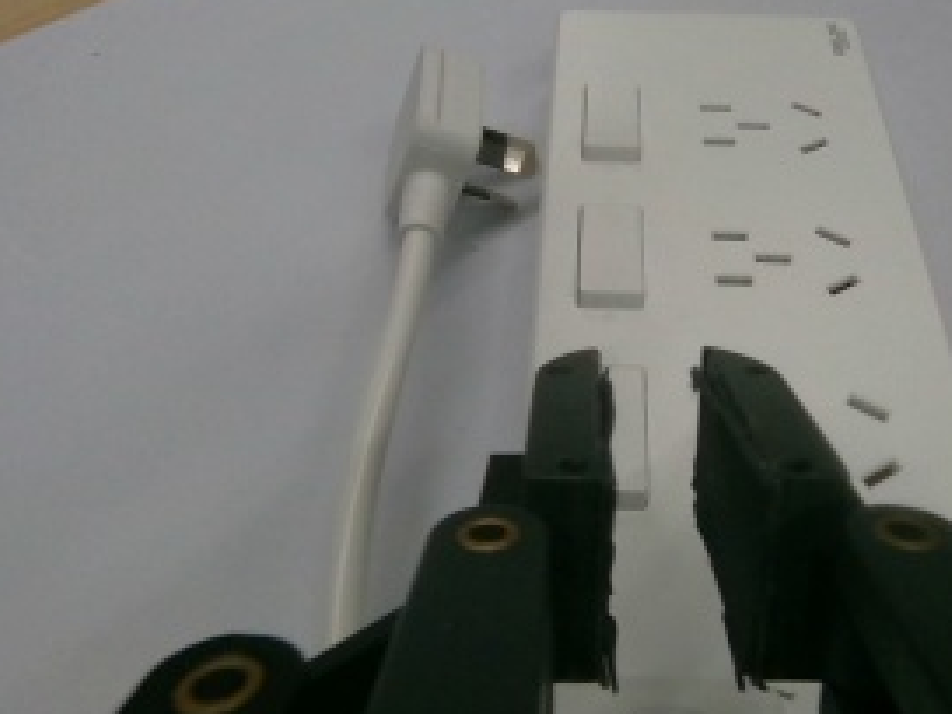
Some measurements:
> Not the length, the width: how wide is the switch @ (610, 281)? Reply in plain English.
About 14mm across.
> Please report the distance between the lens and the power strip @ (733, 243). Reply in plain English.
169mm, roughly.
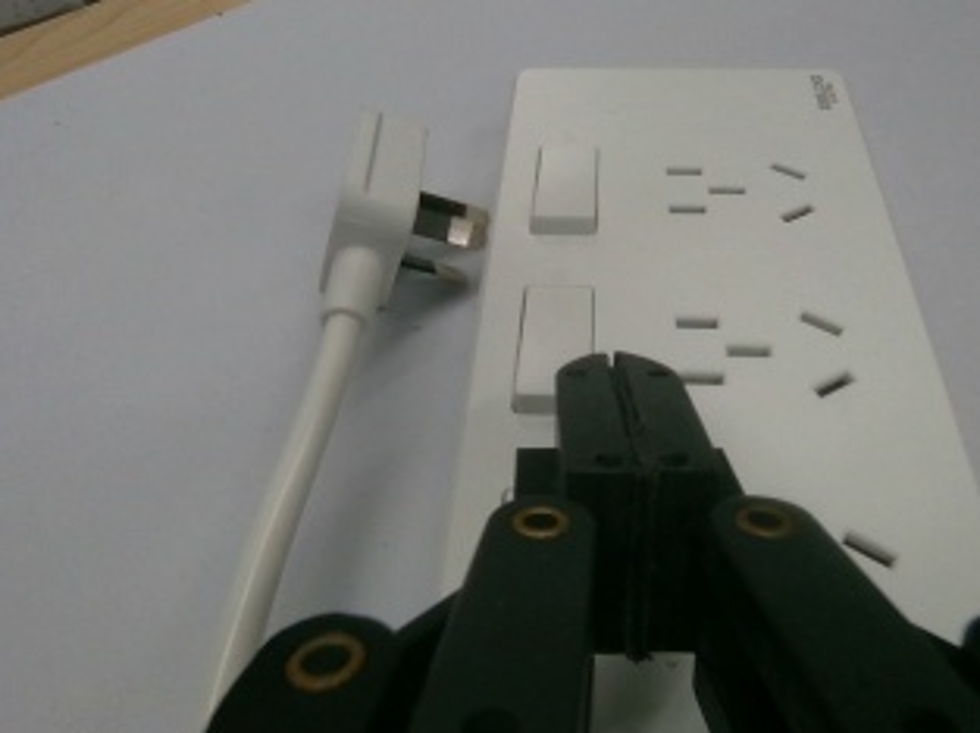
> Please report the distance between the lens and the power strip @ (696, 245). Reply in plain English.
141mm, roughly.
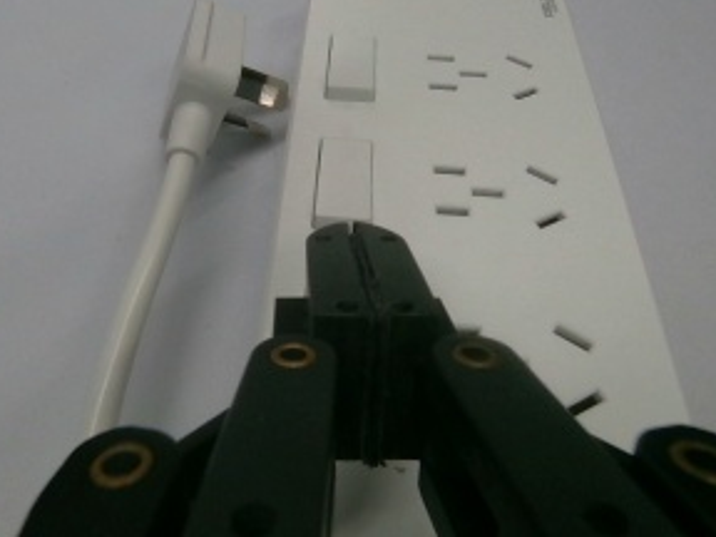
> Please report the distance between the lens and the switch @ (349, 68). Reply in plain English.
155mm, roughly.
